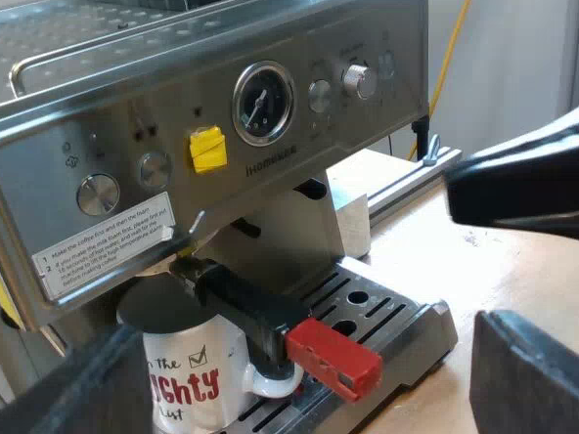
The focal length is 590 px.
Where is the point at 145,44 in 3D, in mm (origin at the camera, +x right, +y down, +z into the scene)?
(-67, -81, 281)

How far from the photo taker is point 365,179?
858 millimetres

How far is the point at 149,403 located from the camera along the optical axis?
4.76 inches

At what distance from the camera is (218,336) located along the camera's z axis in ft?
1.250

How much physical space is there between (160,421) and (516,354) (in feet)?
1.199

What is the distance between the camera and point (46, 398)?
0.285 ft

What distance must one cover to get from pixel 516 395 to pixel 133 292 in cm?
34.9

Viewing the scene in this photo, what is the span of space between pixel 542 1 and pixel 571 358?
4.399 feet

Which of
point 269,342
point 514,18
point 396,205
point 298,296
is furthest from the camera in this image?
point 514,18

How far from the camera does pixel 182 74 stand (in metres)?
0.281

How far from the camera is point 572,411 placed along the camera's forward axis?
3.16 inches

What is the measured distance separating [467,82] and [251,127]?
1.257 m

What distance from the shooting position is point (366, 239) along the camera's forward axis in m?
0.682

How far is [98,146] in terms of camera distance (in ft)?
0.853

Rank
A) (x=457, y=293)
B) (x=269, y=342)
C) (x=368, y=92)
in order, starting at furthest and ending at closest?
1. (x=457, y=293)
2. (x=368, y=92)
3. (x=269, y=342)

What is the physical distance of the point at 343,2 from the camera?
0.342 m

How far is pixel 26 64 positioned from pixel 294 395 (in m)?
0.295

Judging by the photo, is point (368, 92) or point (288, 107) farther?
point (368, 92)

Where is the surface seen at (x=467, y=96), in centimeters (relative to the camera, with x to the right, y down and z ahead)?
(43.9, -29.7, 147.0)

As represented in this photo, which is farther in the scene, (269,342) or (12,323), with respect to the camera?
(12,323)

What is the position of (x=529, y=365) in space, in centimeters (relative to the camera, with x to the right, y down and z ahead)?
(3.7, 2.3, 9.2)

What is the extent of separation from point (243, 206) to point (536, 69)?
46.47 inches

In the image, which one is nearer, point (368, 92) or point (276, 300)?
point (276, 300)
